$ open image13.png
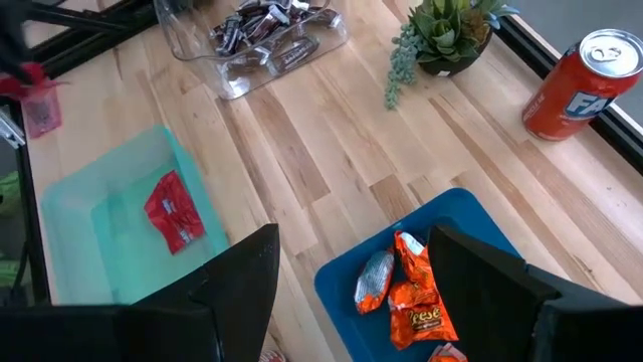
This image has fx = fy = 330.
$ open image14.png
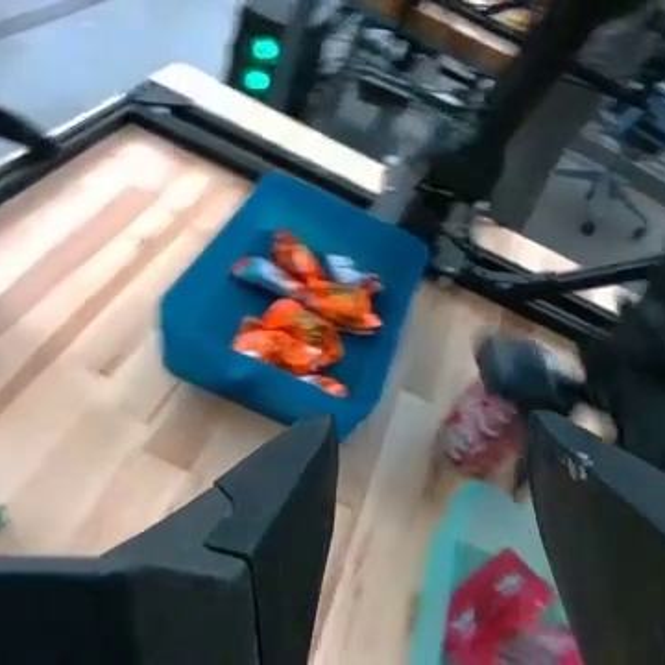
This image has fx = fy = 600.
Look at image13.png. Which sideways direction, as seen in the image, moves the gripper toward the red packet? left
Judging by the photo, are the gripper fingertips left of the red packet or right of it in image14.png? left
